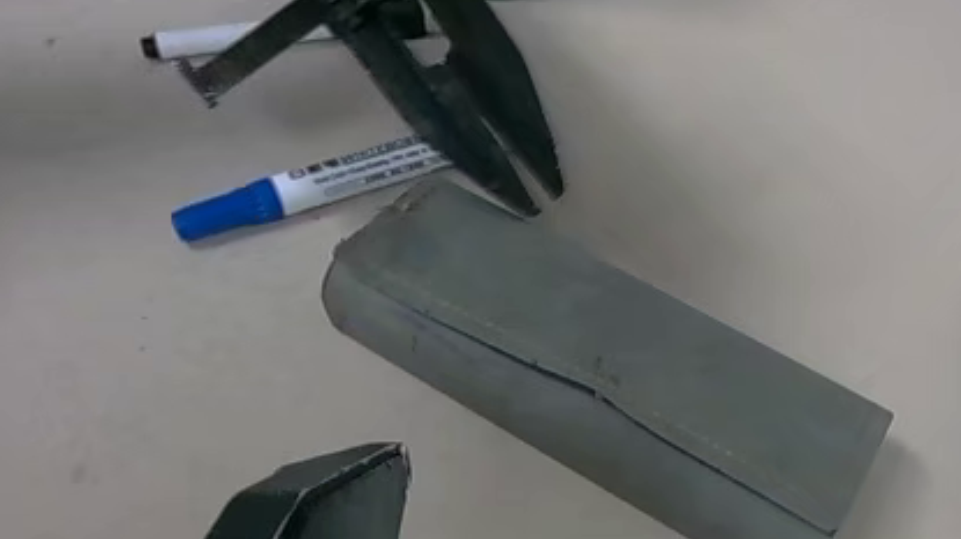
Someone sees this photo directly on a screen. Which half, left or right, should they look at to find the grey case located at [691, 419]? Right.
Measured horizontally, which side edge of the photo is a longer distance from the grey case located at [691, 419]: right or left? Left.
